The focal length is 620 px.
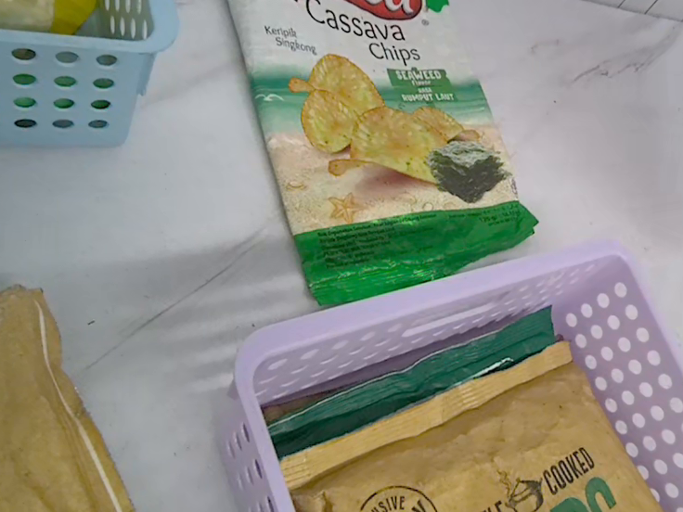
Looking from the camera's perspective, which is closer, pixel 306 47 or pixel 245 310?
pixel 245 310

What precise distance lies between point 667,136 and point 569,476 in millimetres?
415

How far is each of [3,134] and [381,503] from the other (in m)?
0.235

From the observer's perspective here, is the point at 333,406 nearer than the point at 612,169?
Yes

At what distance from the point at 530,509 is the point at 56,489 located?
211 millimetres

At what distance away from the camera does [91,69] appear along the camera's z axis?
291 mm

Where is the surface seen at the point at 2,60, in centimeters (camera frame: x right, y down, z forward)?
(-13.1, -7.2, 27.8)

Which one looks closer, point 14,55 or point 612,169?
point 14,55

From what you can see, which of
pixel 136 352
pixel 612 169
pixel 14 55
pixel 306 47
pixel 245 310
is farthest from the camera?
pixel 612 169

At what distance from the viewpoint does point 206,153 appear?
1.225ft

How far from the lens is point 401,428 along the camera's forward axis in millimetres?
311

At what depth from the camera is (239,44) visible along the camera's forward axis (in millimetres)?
410

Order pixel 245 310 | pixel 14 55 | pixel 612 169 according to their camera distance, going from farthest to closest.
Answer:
pixel 612 169 > pixel 245 310 > pixel 14 55

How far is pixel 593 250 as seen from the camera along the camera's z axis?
34.7 cm

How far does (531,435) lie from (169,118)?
261 mm

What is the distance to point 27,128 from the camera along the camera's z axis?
0.319 metres

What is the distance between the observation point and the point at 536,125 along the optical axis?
511mm

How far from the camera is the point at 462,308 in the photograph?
1.032 feet

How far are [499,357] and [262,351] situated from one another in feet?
0.561

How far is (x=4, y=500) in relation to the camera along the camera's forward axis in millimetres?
252

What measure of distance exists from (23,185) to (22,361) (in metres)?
0.091

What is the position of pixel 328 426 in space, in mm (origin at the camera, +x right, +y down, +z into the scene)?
(-3, 80, 312)

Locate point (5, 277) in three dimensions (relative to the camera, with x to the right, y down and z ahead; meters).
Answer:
(-0.144, 0.010, 0.305)
